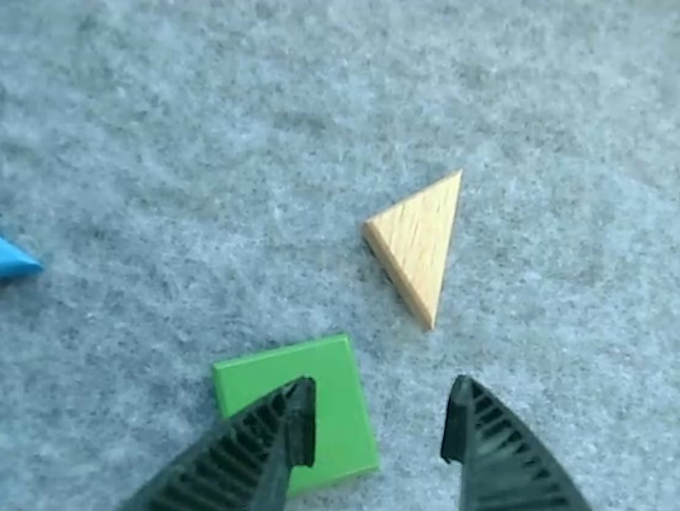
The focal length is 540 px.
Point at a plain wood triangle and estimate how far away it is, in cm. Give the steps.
Pixel: (420, 242)
Edges: (363, 234), (447, 250)
Size in the image = sqrt((447 - 363)^2 + (250 - 234)^2) = 86 px
Actual size: about 2.4 cm
Distance from the camera = focal length * actual size / size in the image = 540 * 2.4 / 86 = 15.1 cm
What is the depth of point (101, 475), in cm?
13.0
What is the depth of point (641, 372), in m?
0.17
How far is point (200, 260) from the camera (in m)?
0.15
